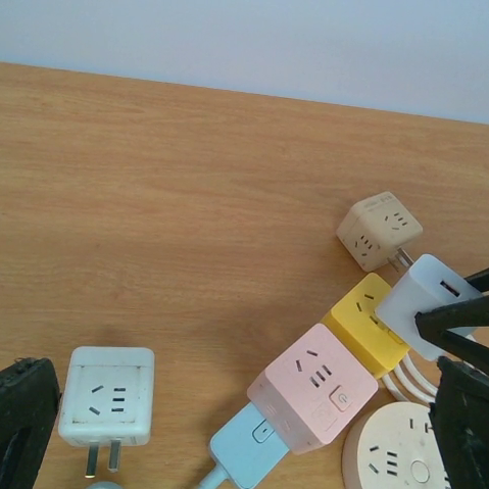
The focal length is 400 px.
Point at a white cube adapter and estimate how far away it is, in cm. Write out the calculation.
Position in the image: (430, 286)
Edges: (403, 339), (456, 273)
Apparent size = sqrt((456 - 403)**2 + (339 - 273)**2) = 85 px
Actual size ~ 5.6 cm
Distance from the camera = focal length * actual size / apparent size = 400 * 5.6 / 85 = 26.4 cm
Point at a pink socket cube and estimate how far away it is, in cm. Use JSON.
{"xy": [311, 390], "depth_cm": 25.6}
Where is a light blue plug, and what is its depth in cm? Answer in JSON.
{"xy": [246, 448], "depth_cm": 28.3}
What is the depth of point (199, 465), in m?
0.30
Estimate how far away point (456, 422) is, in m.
0.08
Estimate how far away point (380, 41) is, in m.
0.52
